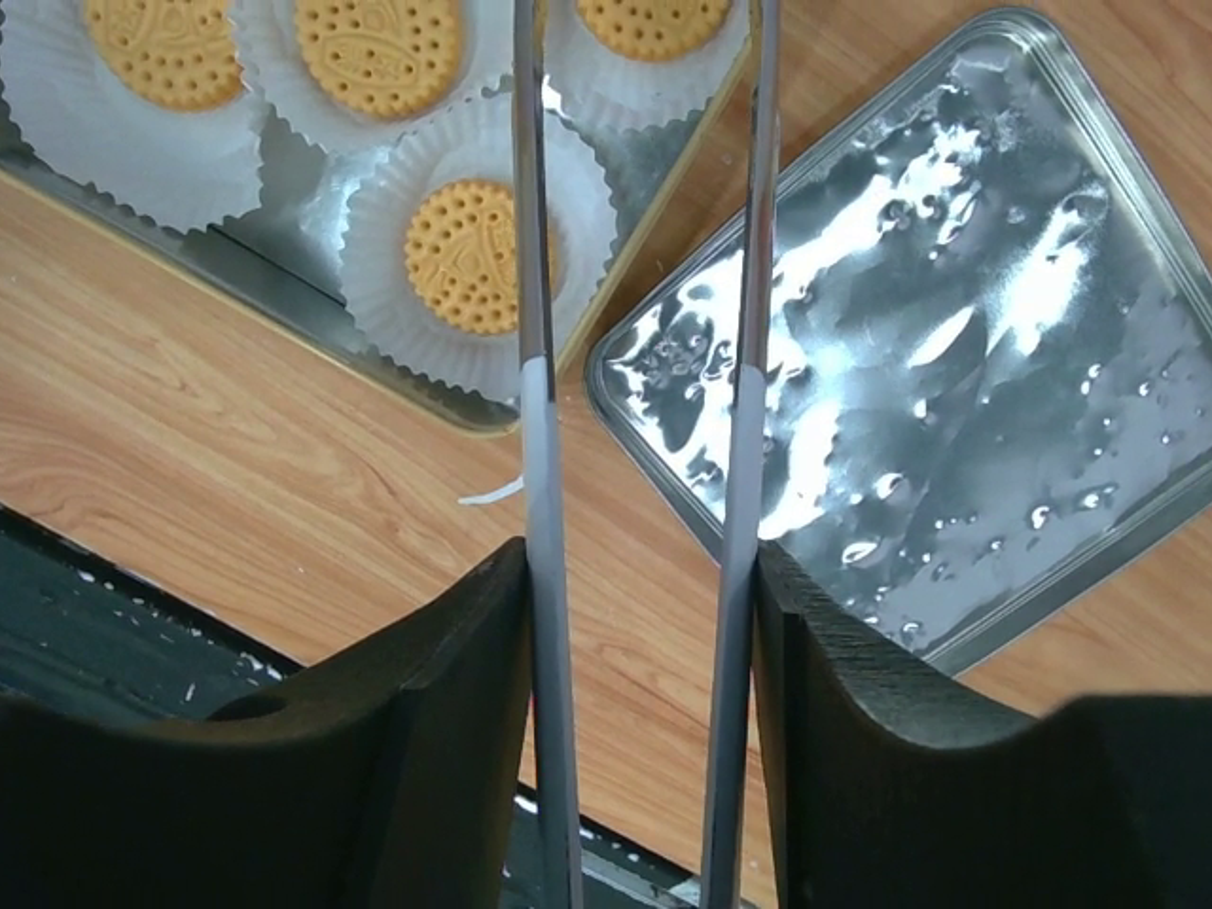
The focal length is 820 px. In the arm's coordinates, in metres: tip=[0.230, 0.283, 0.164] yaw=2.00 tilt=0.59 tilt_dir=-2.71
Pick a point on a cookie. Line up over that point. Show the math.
Cookie: at (163, 42)
Spot straight below the gripper: (660, 393)
Gap right in the picture: about -0.145 m
Gap up in the picture: about 0.109 m
Picture right, in the arm's axes = (cos(yaw), sin(yaw)) = (cos(2.00), sin(2.00)) = (-0.416, 0.909)
Picture up, in the arm's axes = (-sin(yaw), cos(yaw)) = (-0.909, -0.416)
Move = gap right * picture right + gap up * picture up = -0.145 * (-0.416, 0.909) + 0.109 * (-0.909, -0.416) = (-0.039, -0.177) m
Goal = tip + move = (0.230, 0.283) + (-0.039, -0.177) = (0.191, 0.106) m
Distance to move = sqrt((-0.039)^2 + (-0.177)^2) = 0.181 m
Lined up already (within 0.02 m)? 0.181 >= 0.02, so no
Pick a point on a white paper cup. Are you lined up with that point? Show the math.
White paper cup: at (453, 150)
Spot straight below the gripper: (660, 393)
Gap right in the picture: about -0.063 m
Gap up in the picture: about 0.079 m
Picture right, in the arm's axes = (cos(yaw), sin(yaw)) = (cos(2.00), sin(2.00)) = (-0.416, 0.909)
Picture up, in the arm's axes = (-sin(yaw), cos(yaw)) = (-0.909, -0.416)
Move = gap right * picture right + gap up * picture up = -0.063 * (-0.416, 0.909) + 0.079 * (-0.909, -0.416) = (-0.046, -0.090) m
Goal = tip + move = (0.230, 0.283) + (-0.046, -0.090) = (0.184, 0.193) m
Distance to move = sqrt((-0.046)^2 + (-0.090)^2) = 0.101 m
Lined up (within 0.02 m)? 0.101 >= 0.02, so no
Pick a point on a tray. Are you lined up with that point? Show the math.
Tray: at (1029, 398)
Spot straight below the gripper: (660, 393)
Gap right in the picture: about 0.131 m
Gap up in the picture: about -0.002 m
Picture right, in the arm's axes = (cos(yaw), sin(yaw)) = (cos(2.00), sin(2.00)) = (-0.416, 0.909)
Picture up, in the arm's axes = (-sin(yaw), cos(yaw)) = (-0.909, -0.416)
Move = gap right * picture right + gap up * picture up = 0.131 * (-0.416, 0.909) + (-0.002) * (-0.909, -0.416) = (-0.053, 0.120) m
Goal = tip + move = (0.230, 0.283) + (-0.053, 0.120) = (0.177, 0.403) m
Distance to move = sqrt((-0.053)^2 + 0.120^2) = 0.131 m
Lined up (within 0.02 m)? 0.131 >= 0.02, so no
